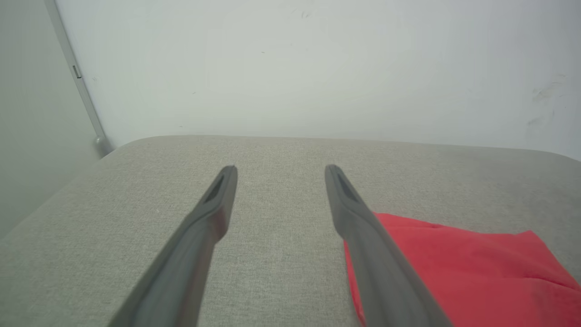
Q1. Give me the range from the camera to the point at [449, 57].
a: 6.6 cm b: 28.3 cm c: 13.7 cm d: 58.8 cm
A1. d

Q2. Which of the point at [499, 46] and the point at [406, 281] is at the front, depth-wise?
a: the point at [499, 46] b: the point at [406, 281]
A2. b

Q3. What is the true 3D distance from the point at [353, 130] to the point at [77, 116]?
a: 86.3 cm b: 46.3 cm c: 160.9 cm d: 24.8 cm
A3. a

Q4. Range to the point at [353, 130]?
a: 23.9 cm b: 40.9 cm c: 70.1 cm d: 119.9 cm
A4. c

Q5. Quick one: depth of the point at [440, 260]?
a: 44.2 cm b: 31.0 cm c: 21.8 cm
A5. c

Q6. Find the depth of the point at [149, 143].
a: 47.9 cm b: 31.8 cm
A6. a

